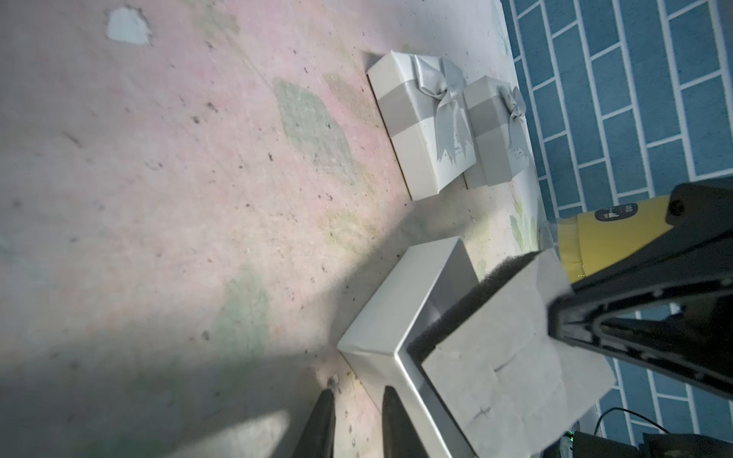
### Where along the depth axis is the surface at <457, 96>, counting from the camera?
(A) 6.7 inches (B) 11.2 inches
A

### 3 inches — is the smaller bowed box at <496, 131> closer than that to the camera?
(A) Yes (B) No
B

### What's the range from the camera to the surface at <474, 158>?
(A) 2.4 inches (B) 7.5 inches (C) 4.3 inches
B

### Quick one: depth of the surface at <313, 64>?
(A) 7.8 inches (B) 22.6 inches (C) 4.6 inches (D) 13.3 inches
C

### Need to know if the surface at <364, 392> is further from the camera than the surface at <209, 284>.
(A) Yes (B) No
A

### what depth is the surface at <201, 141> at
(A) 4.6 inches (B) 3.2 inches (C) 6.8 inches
B

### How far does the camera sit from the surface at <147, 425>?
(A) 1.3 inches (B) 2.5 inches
B

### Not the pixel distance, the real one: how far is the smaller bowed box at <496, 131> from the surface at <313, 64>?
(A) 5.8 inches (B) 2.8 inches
A

